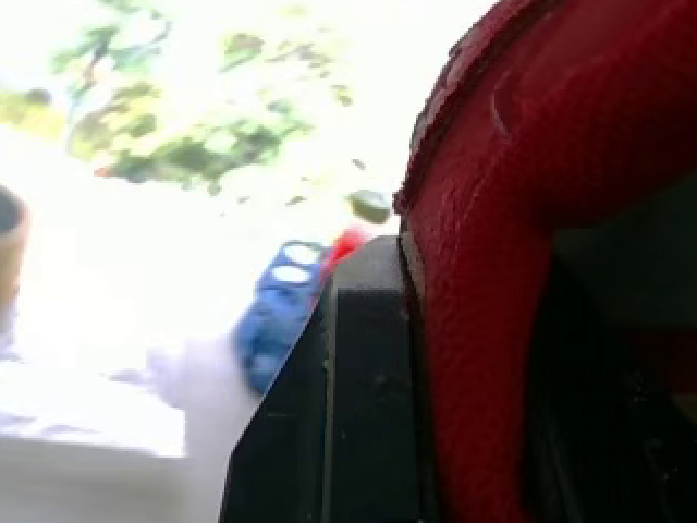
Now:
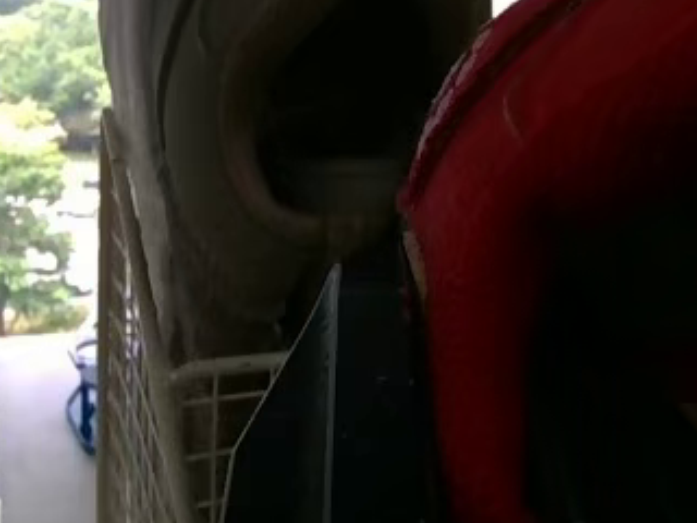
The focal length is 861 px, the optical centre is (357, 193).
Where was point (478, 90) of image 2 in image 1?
on the gripper
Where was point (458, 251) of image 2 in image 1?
on the gripper
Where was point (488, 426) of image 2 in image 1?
on the gripper
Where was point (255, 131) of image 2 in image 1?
hidden
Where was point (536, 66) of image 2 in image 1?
on the gripper
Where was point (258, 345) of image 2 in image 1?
out of view
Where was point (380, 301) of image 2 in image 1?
on the gripper
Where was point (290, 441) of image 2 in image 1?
on the gripper
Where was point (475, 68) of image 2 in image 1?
on the gripper
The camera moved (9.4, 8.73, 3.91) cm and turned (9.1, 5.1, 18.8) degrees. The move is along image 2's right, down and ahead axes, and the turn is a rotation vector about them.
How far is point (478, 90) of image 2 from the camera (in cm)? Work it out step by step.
Match in image 1: it moves with the camera, so can't triangulate
Depth ≈ 7.0 cm
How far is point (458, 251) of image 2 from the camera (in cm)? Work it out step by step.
Match in image 1: it moves with the camera, so can't triangulate
Depth ≈ 6.3 cm
